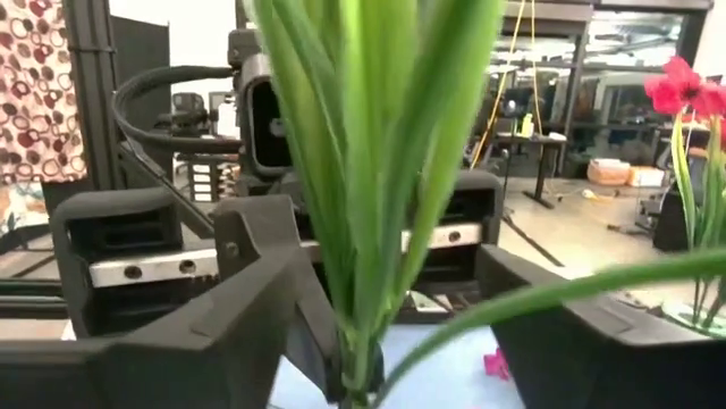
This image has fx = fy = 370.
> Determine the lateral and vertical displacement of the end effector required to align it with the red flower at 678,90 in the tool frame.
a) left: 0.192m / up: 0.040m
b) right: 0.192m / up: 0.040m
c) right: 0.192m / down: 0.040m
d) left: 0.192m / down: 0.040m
b)
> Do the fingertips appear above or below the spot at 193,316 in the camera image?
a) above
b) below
a)
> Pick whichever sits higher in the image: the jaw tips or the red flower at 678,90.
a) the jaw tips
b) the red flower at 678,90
b)
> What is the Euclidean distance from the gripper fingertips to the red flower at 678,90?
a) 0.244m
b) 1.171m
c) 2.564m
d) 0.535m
a)
